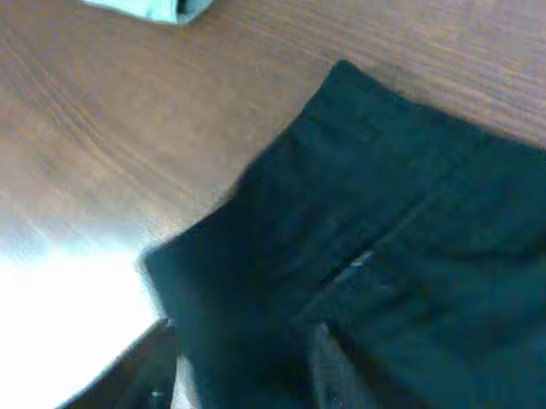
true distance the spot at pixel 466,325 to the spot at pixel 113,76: 15 in
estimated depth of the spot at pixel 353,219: 11 in
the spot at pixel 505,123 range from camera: 10 in
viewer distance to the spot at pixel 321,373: 3 in
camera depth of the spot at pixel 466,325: 9 in
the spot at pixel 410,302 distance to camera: 10 in
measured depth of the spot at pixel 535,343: 9 in
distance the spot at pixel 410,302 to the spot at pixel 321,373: 7 in
